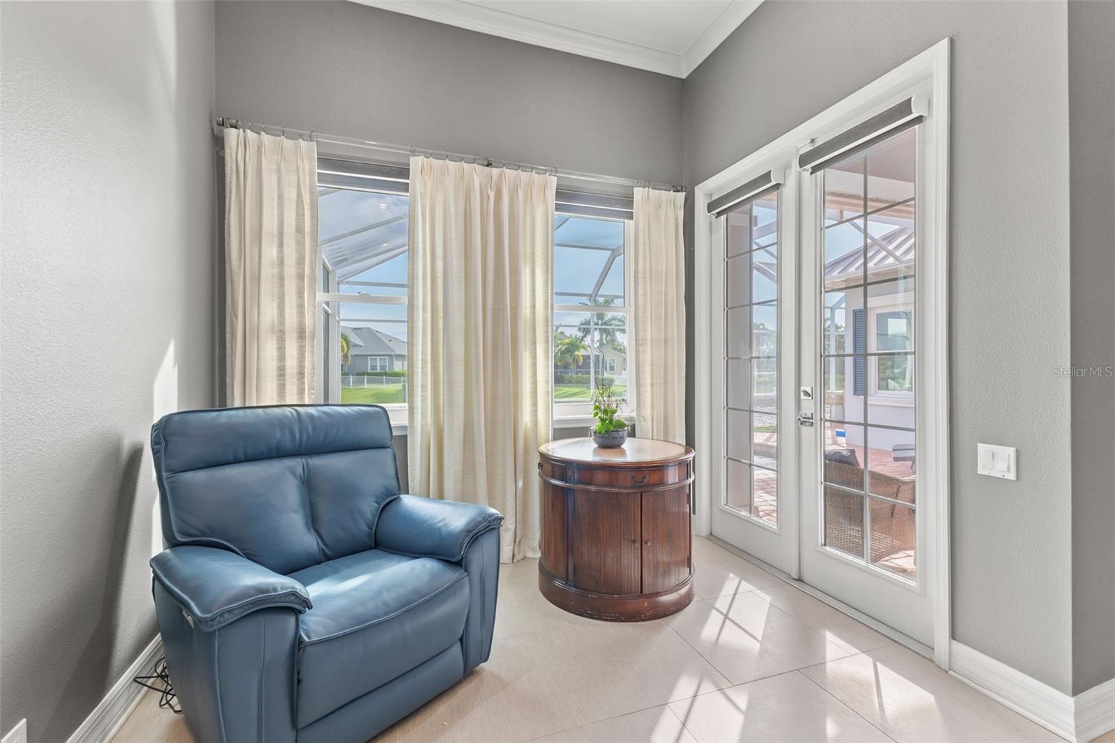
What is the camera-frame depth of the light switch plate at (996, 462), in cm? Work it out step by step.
Opposite edges: (976, 462), (1017, 462)
Actual size across the line of sight ≈ 13.3 cm
Apparent size = 1017 − 976 = 41 px
Focal length ≈ 530 px
Distance from the camera = focal length × actual size ÷ apparent size = 530 × 13.3 ÷ 41 = 171.9 cm
